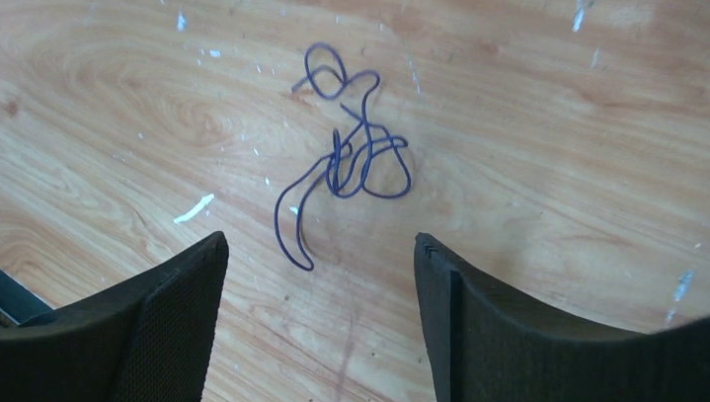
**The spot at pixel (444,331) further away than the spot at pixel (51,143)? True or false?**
false

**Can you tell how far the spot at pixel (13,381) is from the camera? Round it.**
The distance from the camera to the spot at pixel (13,381) is 5 centimeters.

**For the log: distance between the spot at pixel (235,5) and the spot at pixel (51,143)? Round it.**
The Euclidean distance from the spot at pixel (235,5) to the spot at pixel (51,143) measures 18 centimeters.

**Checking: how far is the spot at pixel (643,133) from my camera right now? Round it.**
The camera is separated from the spot at pixel (643,133) by 20 centimeters.

